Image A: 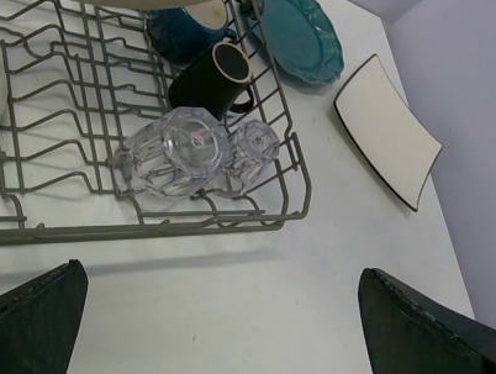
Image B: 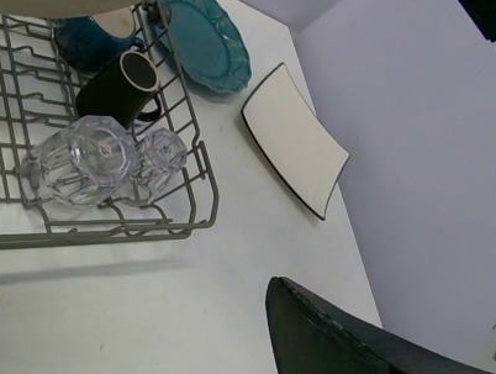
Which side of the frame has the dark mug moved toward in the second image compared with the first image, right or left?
left
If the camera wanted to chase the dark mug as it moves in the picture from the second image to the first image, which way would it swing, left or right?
right
